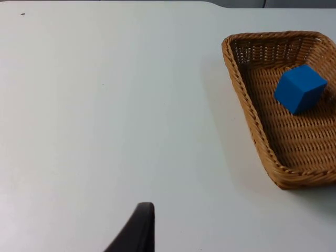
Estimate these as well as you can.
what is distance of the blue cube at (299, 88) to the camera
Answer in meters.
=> 0.488 m or so.
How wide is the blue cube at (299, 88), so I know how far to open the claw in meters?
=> About 0.073 m, judging by the image.
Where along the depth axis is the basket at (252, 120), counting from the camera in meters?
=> 0.447 m from the camera.
